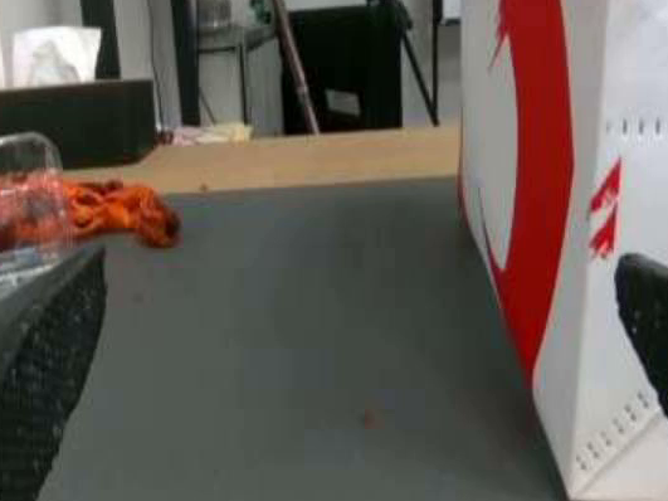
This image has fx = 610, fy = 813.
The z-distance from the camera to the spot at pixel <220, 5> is 76.3 inches.
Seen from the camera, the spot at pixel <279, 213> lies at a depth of 21.1 inches.
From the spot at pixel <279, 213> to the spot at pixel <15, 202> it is 8.5 inches.
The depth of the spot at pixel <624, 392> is 8.2 inches.
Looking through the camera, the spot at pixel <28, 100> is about 28.2 inches away.
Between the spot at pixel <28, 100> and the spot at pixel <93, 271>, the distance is 27.7 inches.
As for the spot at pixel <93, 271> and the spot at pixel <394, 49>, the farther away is the spot at pixel <394, 49>.
